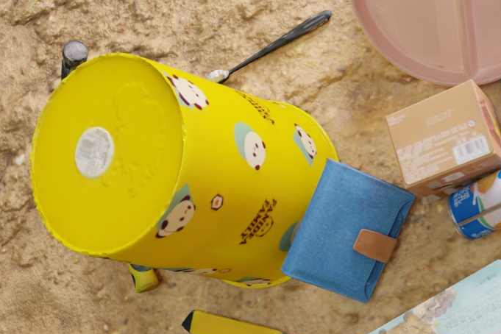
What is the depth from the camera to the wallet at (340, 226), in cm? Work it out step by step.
Edge pixels: (370, 175), (321, 288)
True size across the view: about 13.1 cm
Apparent size = sqrt((370 - 321)^2 + (288 - 175)^2) = 123 px
Focal length: about 680 px
Depth = focal length * true size / apparent size = 680 * 13.1 / 123 = 72.4 cm
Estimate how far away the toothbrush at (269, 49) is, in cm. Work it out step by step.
Edge pixels: (210, 81), (331, 14)
True size across the view: about 16.9 cm
Apparent size = sqrt((331 - 210)^2 + (81 - 14)^2) = 138 px
Depth = focal length * true size / apparent size = 680 * 16.9 / 138 = 83.3 cm
